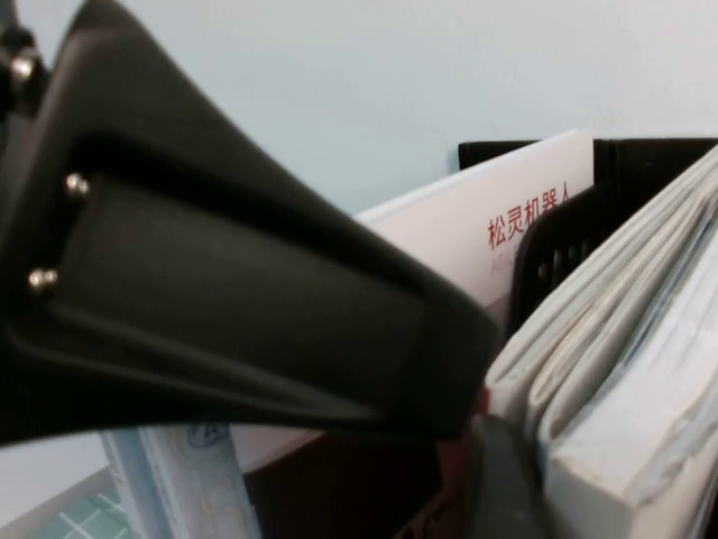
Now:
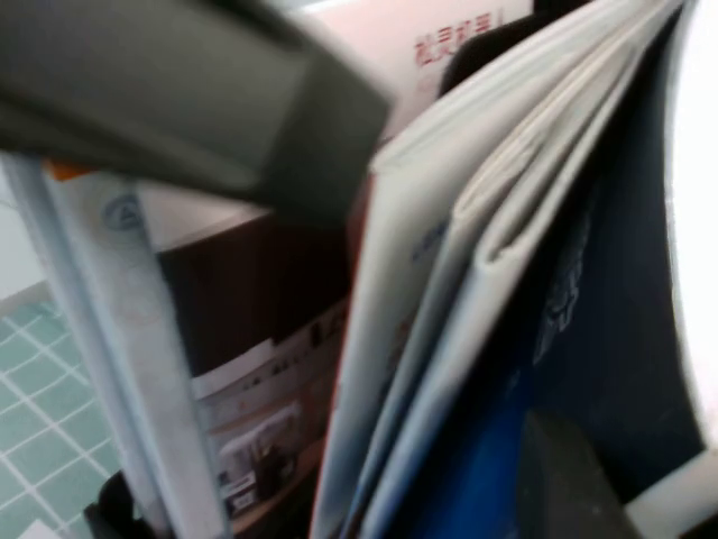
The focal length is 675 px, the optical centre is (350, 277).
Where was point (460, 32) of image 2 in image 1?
[528, 209]
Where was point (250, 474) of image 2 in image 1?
out of view
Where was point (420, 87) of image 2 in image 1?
[495, 265]
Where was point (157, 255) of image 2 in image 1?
[243, 476]
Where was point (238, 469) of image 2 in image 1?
out of view
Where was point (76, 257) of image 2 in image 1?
[157, 480]
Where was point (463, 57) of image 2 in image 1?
[536, 235]
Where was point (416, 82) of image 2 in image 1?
[492, 262]
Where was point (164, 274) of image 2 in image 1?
[250, 496]
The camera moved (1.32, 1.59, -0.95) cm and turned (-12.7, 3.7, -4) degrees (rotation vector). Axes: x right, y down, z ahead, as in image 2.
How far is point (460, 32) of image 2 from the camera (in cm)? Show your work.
Match in image 1: (528, 209)
Lens distortion: small
Without the rotation = (528, 209) rotated by (12.7, -3.7, 4) degrees = (499, 66)
Disparity in x = 499 - 460 = 39 px
Pixels from centre = 499 - 350 = 149 px
Depth = (focal length * move right - pixels from centre * move ahead) / disparity = (675 * 1.32 - 149 * (-0.95)) / 39 = (891 - (-141.55)) / 39 = 1032.55 / 39 = 26.5 cm
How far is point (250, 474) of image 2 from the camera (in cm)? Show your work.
Match in image 1: out of view, so can't triangulate
Depth by eye ~ 28.1 cm
